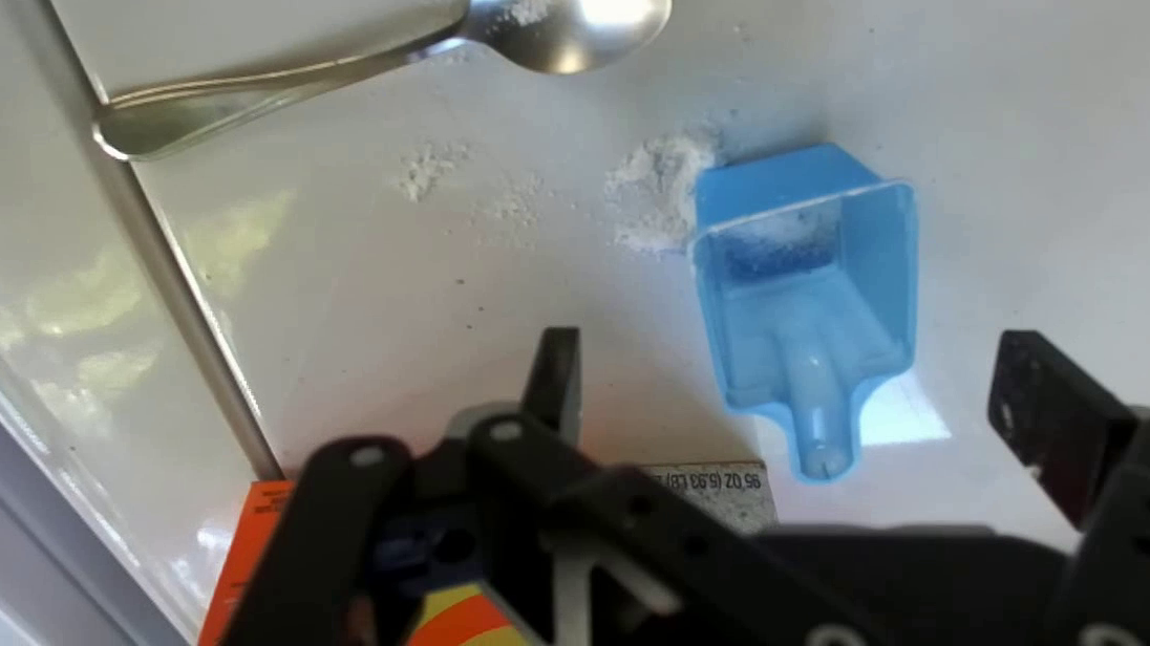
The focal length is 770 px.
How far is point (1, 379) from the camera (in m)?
0.280
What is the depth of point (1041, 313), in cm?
29.9
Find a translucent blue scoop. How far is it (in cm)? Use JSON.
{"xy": [804, 249], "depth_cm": 26.2}
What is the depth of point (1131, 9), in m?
0.225
